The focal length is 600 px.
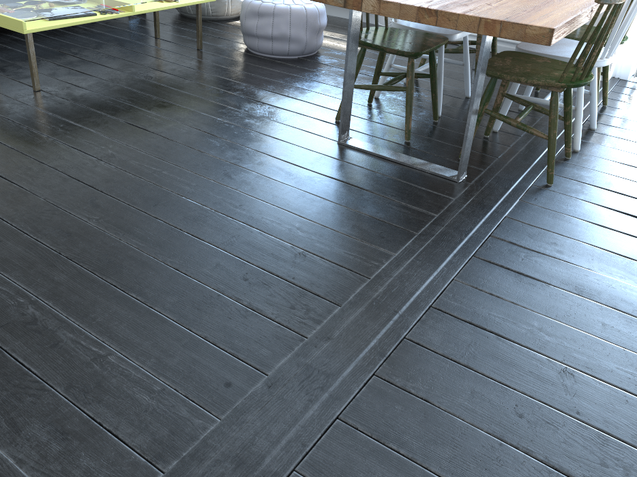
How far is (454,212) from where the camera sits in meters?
2.33

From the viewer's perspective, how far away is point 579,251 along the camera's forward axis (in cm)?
216

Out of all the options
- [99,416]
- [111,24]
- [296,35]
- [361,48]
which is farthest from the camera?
[111,24]

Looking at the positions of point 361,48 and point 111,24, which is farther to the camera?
point 111,24

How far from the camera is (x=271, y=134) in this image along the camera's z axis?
287cm

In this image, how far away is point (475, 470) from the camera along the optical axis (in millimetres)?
1370

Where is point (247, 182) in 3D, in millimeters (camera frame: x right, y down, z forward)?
(-290, -226, 2429)

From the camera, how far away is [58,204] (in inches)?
86.2

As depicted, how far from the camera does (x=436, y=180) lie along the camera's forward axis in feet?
8.40

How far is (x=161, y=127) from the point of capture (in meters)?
2.85

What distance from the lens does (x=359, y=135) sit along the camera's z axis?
293 cm

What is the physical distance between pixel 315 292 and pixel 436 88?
5.39 ft

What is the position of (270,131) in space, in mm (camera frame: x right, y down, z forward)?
(-235, -521, 2897)

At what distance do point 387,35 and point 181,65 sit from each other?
4.81 feet

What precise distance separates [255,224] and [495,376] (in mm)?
969

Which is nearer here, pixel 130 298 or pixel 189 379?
pixel 189 379

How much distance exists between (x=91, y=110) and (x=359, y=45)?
1.39m

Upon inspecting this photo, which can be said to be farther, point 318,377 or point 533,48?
point 533,48

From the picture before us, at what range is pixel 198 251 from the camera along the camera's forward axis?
1998mm

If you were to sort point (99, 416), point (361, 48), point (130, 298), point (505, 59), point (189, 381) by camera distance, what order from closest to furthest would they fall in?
point (99, 416), point (189, 381), point (130, 298), point (505, 59), point (361, 48)

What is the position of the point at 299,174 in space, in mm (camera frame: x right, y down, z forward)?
(-79, -270, 2525)

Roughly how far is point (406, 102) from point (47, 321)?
73.4 inches

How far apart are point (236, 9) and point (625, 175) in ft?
11.1
